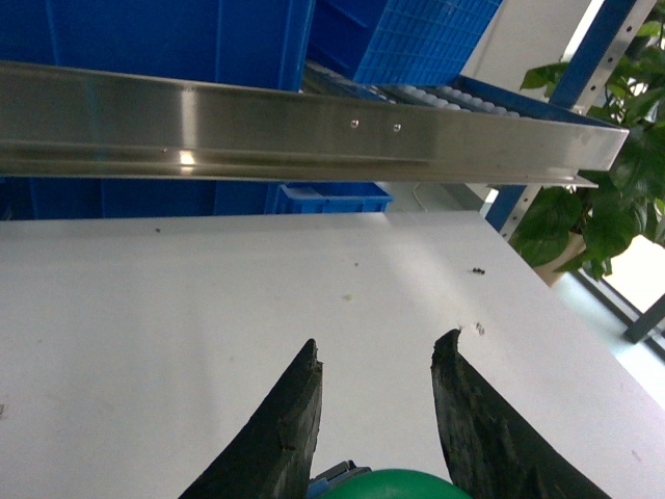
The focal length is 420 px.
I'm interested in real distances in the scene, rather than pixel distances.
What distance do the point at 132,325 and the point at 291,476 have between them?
1.185 feet

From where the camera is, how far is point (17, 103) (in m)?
0.338

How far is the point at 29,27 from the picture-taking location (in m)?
0.337

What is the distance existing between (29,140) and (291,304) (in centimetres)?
28.0

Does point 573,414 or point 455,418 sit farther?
point 573,414

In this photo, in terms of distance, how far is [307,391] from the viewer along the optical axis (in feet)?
0.261

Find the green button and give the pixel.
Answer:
(389,487)

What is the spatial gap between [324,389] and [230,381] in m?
0.084

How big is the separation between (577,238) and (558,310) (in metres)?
1.111

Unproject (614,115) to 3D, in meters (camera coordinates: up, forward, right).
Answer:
(0.432, 1.279, 0.847)

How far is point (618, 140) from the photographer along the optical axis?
0.675 metres

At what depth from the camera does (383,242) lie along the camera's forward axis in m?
0.577

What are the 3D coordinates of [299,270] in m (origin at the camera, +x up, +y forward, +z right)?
(-0.018, 0.490, -0.048)

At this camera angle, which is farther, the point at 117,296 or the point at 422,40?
the point at 422,40

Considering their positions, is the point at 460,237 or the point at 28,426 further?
the point at 460,237

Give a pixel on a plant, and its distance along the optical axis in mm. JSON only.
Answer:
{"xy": [613, 188], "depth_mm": 1302}

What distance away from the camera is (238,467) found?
0.204ft

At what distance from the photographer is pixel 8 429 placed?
0.958 feet

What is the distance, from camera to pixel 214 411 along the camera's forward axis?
339 millimetres
